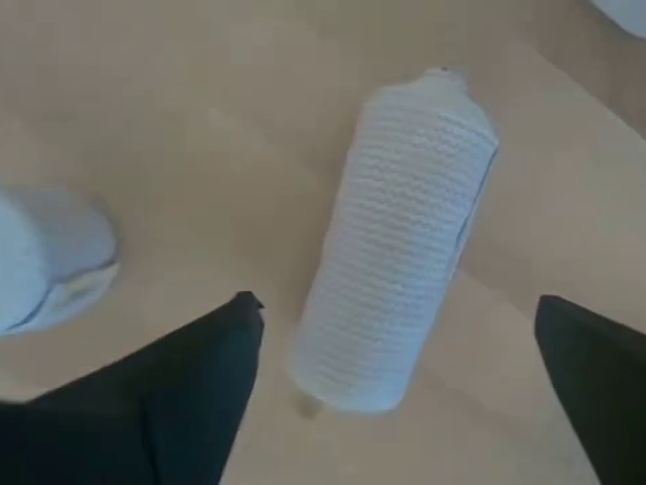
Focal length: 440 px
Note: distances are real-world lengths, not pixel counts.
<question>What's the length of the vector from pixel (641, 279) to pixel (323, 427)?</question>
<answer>About 16.0 centimetres</answer>
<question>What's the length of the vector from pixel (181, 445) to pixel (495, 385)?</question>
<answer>About 16.5 centimetres</answer>
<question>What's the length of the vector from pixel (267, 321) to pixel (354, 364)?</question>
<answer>About 5.4 centimetres</answer>
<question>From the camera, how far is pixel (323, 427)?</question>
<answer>About 20.0 centimetres</answer>
